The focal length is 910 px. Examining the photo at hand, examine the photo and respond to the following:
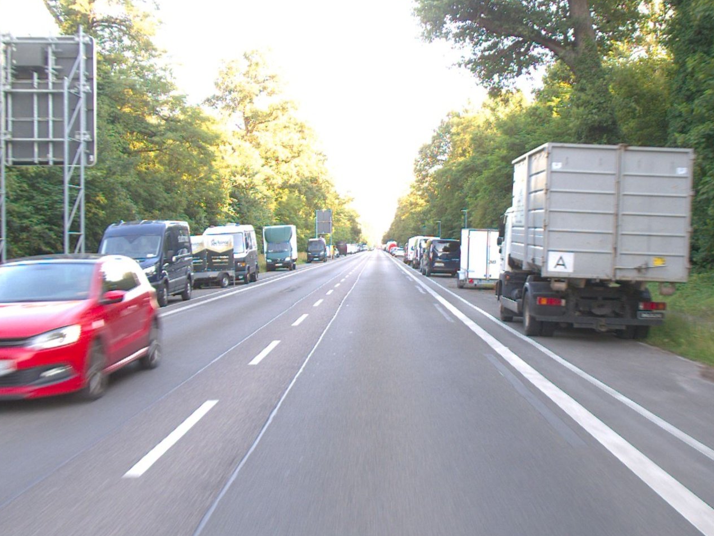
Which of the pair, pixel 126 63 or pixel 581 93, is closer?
pixel 581 93

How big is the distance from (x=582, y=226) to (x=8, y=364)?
8.78m

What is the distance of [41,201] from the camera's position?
1450 inches

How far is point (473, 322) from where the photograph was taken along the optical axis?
19.3m

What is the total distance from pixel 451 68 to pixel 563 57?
183 inches

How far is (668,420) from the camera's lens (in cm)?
835

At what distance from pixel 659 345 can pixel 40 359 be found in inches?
400

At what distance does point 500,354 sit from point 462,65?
84.8 ft

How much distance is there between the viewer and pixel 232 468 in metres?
6.48

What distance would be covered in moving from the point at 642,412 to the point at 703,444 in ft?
4.66

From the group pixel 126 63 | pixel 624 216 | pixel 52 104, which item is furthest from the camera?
pixel 126 63

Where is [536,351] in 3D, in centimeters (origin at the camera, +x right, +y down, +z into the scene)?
(279, 124, 1400)

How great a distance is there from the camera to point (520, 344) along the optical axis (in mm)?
14942

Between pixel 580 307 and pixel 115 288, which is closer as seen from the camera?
pixel 115 288

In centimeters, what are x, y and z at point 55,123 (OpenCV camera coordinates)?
(-706, -322, 2150)

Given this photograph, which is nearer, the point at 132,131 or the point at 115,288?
the point at 115,288

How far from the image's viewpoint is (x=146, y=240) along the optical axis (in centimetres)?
2644

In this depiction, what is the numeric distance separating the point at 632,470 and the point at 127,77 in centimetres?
4206

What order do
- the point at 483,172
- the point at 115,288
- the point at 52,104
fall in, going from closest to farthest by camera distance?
the point at 115,288
the point at 52,104
the point at 483,172

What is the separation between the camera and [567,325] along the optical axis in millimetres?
15841

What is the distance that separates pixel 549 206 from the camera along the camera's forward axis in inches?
566

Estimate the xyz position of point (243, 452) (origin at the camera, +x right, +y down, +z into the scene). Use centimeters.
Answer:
(-86, 134, 700)

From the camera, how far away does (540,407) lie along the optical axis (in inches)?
349
